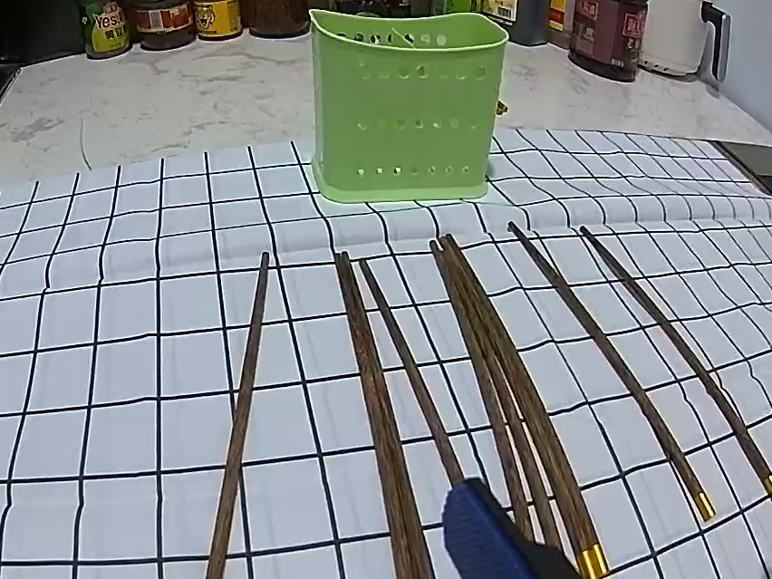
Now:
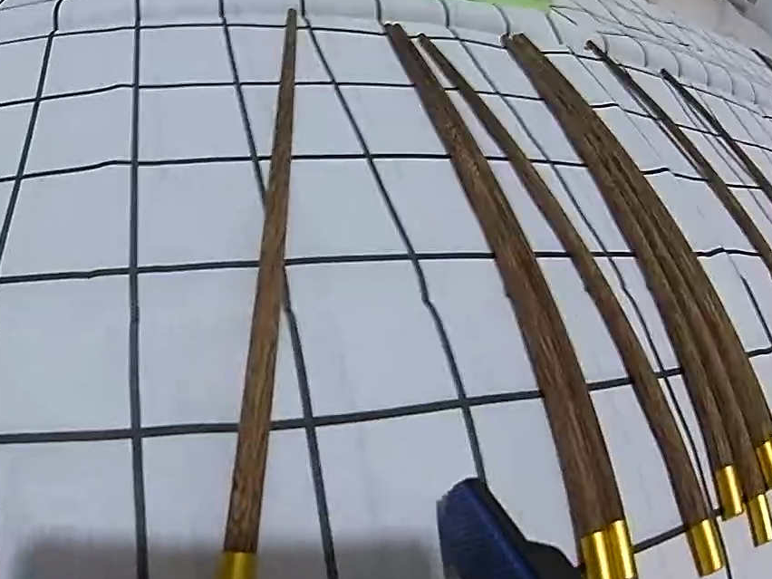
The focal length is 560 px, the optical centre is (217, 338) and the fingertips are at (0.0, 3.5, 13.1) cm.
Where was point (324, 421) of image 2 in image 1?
[256, 554]
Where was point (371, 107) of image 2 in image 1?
[313, 338]
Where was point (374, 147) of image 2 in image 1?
[309, 374]
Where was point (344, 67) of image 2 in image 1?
[299, 303]
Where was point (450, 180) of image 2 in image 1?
[358, 393]
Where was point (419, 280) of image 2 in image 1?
[321, 470]
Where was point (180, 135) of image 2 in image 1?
[187, 374]
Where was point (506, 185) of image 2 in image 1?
[394, 392]
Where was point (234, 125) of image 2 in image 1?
[220, 365]
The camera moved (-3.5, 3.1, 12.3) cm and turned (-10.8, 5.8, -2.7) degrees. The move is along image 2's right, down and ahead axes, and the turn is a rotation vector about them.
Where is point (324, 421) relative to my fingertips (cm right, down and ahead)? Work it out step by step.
Same point in image 1: (256, 554)
Lens distortion: small
With the camera's turn undone = (256, 554) rotated by (10.8, -5.8, 2.7) degrees = (191, 440)
Parallax in x = 191 - 324 = -133 px
Pixels from centre = 191 - 217 = -26 px
Depth = (focal length * move right - pixels from centre * move ahead) / parallax = (560 * (-3.5) - (-26) * 12.3) / (-133) = (-1960 - (-319.8)) / (-133) = -1640.2 / (-133) = 12.3 cm
Right of the camera = (x - centre x) * depth / focal length = (324 - 217) * 12.3 / 560 = 2.4 cm
Down from the camera = (y - centre y) * depth / focal length = (421 - 338) * 12.3 / 560 = 1.8 cm
From the fingertips = (right, down, depth) - fingertips = (2.4, 1.8, 12.3) - (0.0, 3.5, 13.1) = (2.4, -1.7, -0.8) cm
Between the fingers? maybe
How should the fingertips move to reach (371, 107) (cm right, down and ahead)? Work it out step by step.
Same point in image 1: (313, 338)
Lens distortion: too large to triangulate
Depth by eye ~ 19.6 cm
Right of the camera ~ 5.9 cm
Down from the camera ~ -8.9 cm
From the fingertips = (right, down, depth) - fingertips = (5.9, -8.9, 19.6) - (0.0, 3.5, 13.1) = (5.9, -12.4, 6.5) cm
Between the fingers? no
